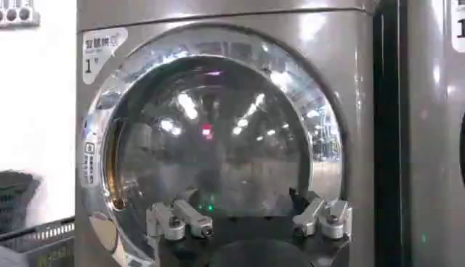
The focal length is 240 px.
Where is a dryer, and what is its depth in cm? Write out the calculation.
Location: (225, 115)
Edges: (76, 132), (372, 133)
Span in pixels = √((372 - 76)² + (133 - 132)²) = 296 px
Physical span ≈ 67.7 cm
Distance = focal length · physical span / span in pixels = 240 · 67.7 / 296 = 54.9 cm
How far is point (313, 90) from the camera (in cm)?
50.0
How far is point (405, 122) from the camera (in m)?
0.48
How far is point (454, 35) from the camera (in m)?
0.44
